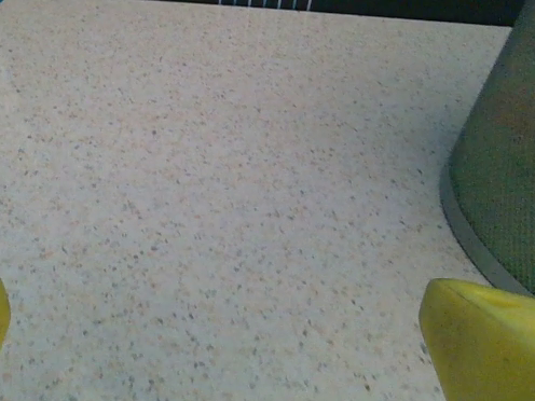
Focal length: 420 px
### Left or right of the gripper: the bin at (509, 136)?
Right

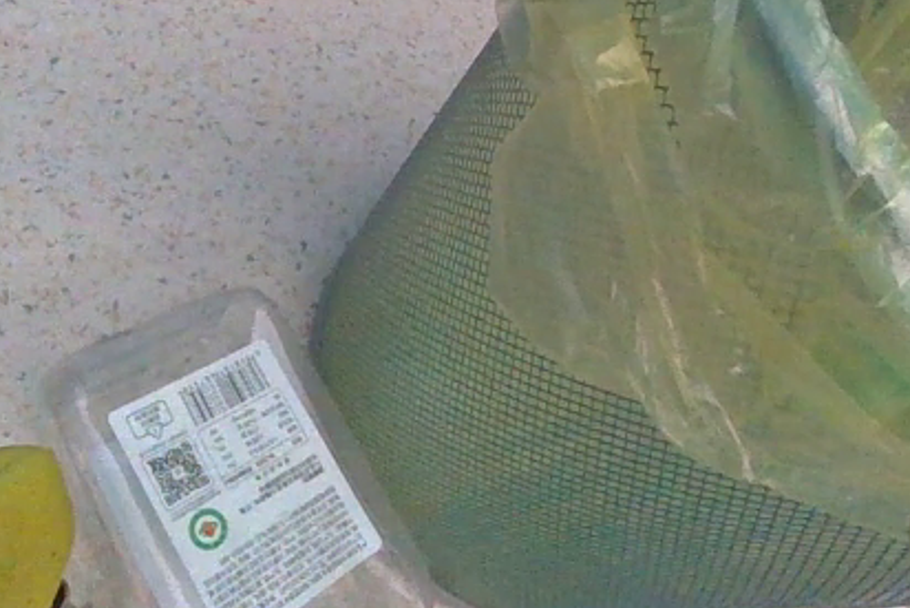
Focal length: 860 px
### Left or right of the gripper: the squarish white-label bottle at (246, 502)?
Left

